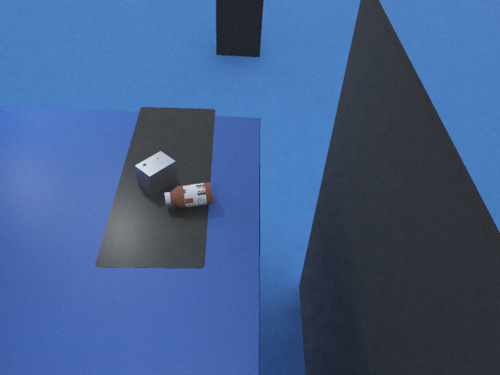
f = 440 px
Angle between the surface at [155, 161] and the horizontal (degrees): 0
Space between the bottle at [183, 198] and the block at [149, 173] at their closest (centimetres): 4
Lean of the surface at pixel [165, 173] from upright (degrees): 0
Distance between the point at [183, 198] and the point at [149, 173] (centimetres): 11
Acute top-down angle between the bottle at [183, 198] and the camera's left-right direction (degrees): 13
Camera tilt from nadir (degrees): 47
